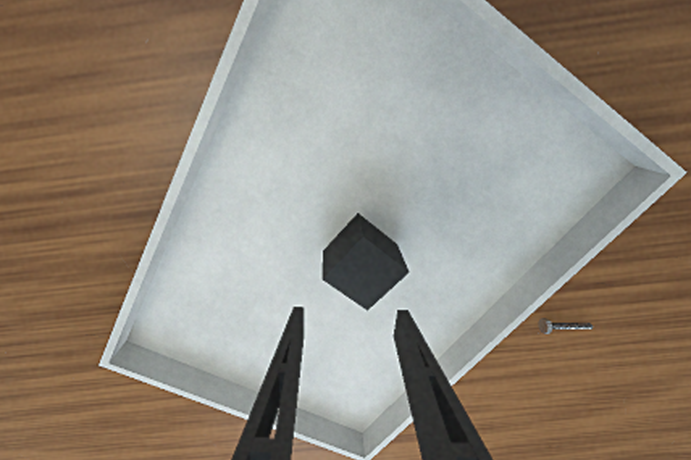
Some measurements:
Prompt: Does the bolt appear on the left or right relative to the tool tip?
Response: Right.

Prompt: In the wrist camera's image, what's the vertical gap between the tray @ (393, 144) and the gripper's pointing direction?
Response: 0.056 meters up.

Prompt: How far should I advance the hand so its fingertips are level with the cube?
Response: About 0.034 meters.

